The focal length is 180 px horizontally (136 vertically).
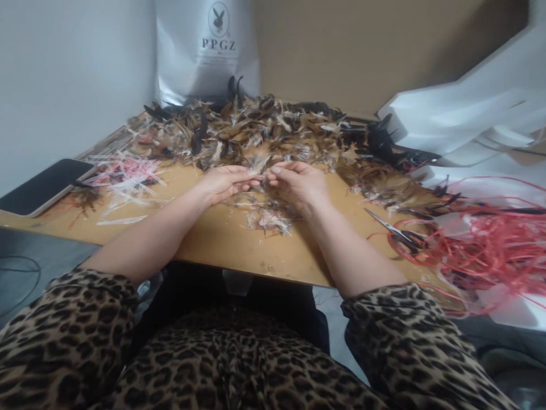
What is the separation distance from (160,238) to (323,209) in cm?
24.2

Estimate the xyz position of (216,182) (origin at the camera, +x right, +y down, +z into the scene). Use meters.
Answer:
(-0.091, -0.048, 0.274)

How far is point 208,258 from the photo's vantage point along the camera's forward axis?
279mm

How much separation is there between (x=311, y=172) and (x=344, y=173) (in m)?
0.211

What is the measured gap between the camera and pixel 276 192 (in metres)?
0.402

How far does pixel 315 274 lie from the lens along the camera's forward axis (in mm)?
318

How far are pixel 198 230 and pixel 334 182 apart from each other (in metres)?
0.355

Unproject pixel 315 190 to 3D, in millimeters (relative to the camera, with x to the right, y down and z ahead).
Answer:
(62, -30, 290)

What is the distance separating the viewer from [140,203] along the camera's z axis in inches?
11.65

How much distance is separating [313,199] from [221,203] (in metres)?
0.175

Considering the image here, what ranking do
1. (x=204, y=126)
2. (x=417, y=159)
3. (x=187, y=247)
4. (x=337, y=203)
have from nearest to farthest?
(x=187, y=247) < (x=204, y=126) < (x=337, y=203) < (x=417, y=159)

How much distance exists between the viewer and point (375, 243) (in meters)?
0.396

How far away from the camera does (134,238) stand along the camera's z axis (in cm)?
21.8

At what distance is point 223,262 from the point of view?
283mm

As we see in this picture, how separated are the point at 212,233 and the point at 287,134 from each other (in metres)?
0.308

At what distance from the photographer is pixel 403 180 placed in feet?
1.431

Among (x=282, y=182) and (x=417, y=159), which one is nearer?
(x=282, y=182)

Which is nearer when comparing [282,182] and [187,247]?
[187,247]

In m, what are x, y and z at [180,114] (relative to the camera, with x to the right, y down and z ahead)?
(-0.221, -0.290, 0.392)

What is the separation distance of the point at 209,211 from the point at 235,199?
2.56 inches

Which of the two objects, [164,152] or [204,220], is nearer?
[204,220]

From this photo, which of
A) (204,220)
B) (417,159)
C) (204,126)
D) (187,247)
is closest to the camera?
(187,247)

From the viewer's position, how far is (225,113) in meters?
0.407
